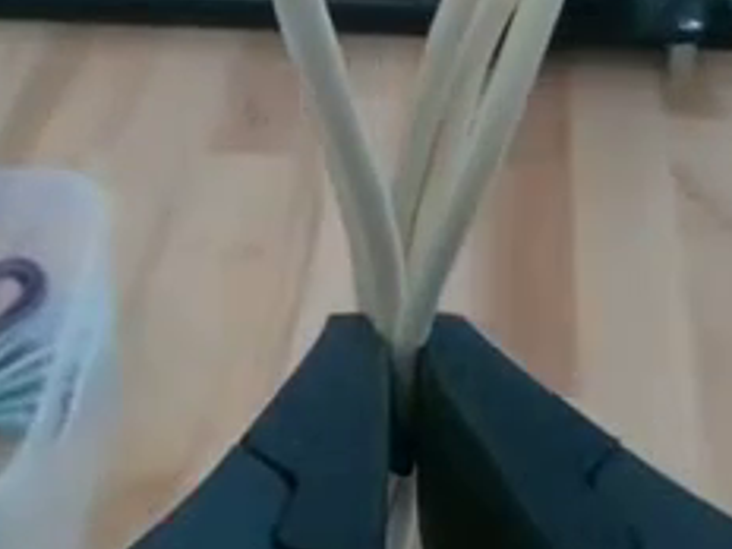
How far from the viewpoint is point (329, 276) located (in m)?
0.437

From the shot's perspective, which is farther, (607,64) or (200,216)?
(607,64)

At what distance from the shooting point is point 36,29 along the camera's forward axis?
1.882ft

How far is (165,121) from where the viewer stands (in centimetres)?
51.2

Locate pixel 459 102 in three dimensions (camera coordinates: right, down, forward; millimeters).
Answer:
(9, -17, 100)

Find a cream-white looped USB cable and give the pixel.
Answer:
(402, 26)

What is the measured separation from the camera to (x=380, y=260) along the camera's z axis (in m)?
0.101

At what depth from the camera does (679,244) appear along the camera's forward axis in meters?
0.443

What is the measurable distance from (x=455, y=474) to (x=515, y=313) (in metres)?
0.341

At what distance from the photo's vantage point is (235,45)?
21.82 inches

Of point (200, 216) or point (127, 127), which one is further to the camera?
point (127, 127)

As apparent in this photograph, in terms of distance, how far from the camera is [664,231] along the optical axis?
44.9cm

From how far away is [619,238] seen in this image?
0.447 m

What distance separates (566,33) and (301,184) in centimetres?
16.9

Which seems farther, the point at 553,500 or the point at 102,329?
the point at 102,329

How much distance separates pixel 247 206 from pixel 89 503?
16.1cm

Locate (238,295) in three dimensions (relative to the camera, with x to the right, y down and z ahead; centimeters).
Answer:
(-5.5, 0.8, 43.1)

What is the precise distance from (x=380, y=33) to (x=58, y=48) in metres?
0.181
